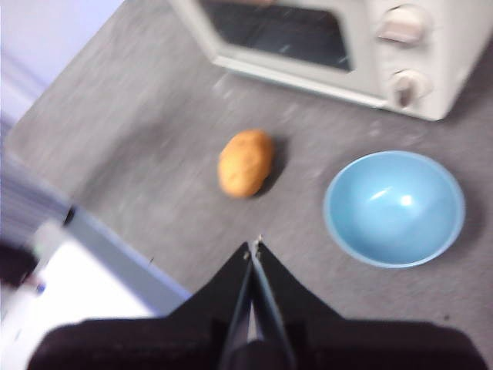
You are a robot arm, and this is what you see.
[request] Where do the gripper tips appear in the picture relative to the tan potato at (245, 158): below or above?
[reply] The gripper tips appear below the tan potato at (245, 158) in the picture.
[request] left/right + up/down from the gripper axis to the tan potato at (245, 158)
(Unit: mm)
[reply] Move the gripper 8 mm to the left and 53 mm down.
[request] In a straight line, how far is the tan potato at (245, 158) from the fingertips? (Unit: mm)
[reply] Something like 299 mm.
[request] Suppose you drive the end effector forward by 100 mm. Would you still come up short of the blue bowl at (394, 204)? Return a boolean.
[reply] true
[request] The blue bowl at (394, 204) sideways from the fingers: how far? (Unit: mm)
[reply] Should be 157 mm to the right.
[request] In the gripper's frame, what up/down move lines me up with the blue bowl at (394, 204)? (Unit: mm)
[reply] The TCP, moving up or down in the gripper's frame to center on the blue bowl at (394, 204), needs to go 88 mm down.
